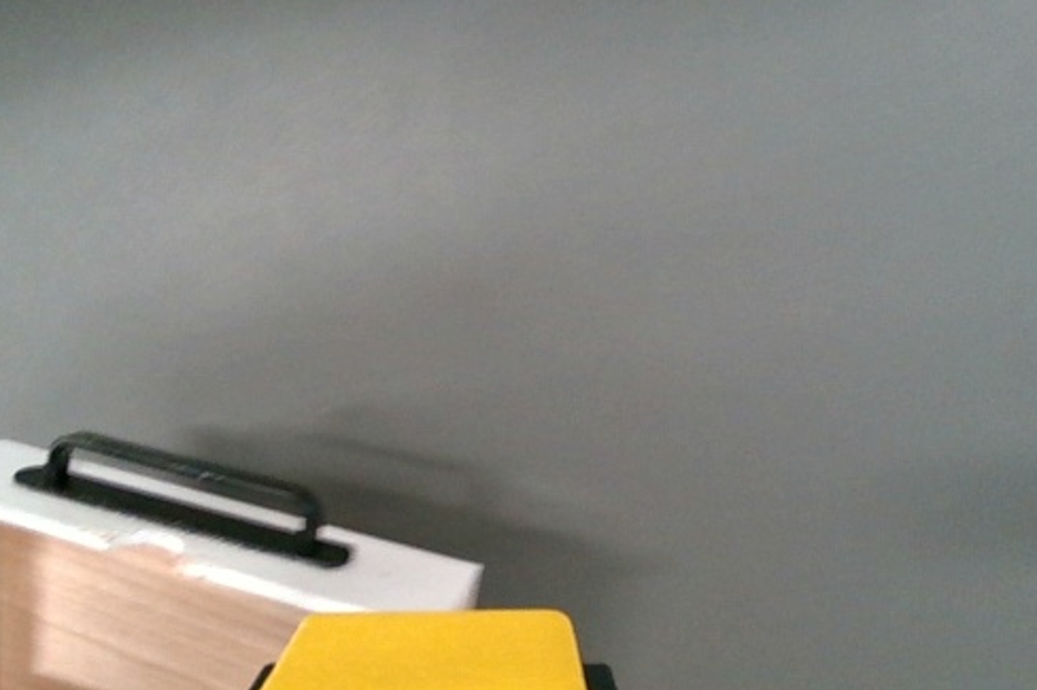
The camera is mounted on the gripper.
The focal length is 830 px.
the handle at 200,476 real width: 1.5 in
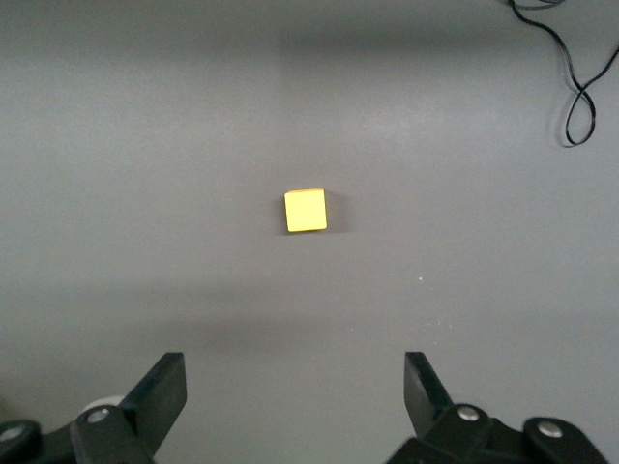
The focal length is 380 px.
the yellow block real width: 1.9 in
